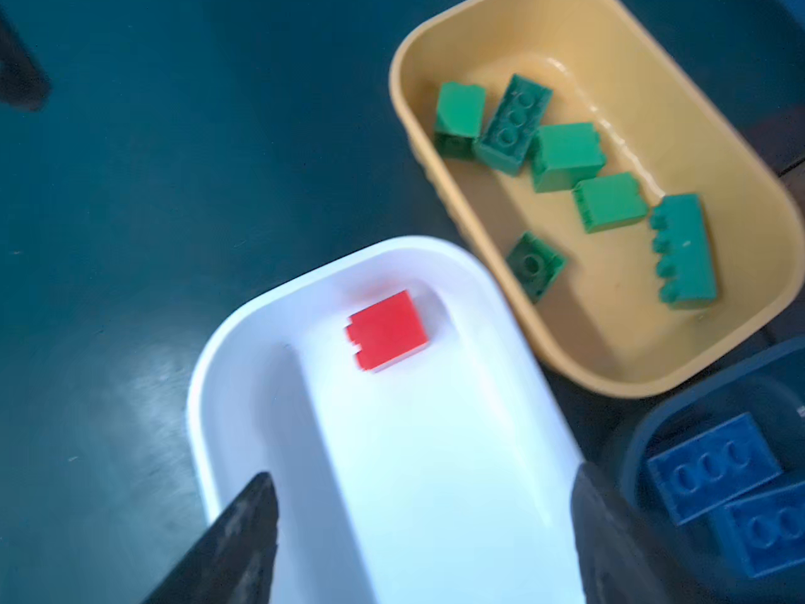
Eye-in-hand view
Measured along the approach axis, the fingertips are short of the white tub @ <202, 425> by 3.3 inches.
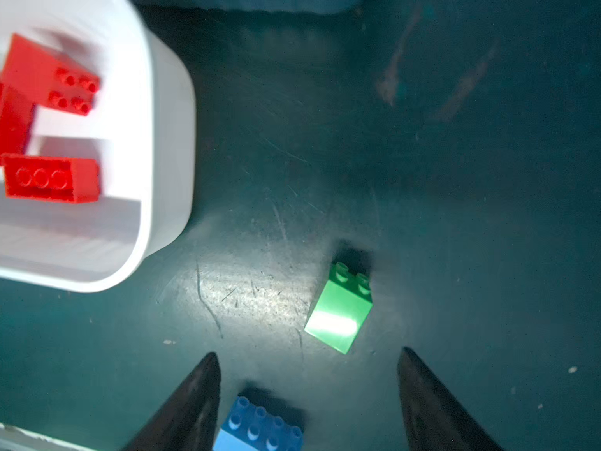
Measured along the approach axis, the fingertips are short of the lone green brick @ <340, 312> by 2.4 inches.
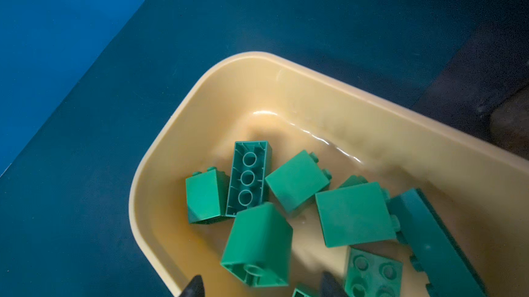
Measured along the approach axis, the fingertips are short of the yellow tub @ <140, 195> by 2.9 inches.
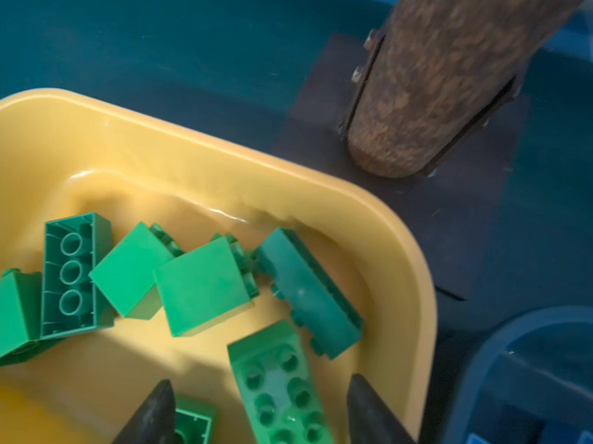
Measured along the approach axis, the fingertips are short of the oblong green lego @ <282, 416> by 0.6 inches.
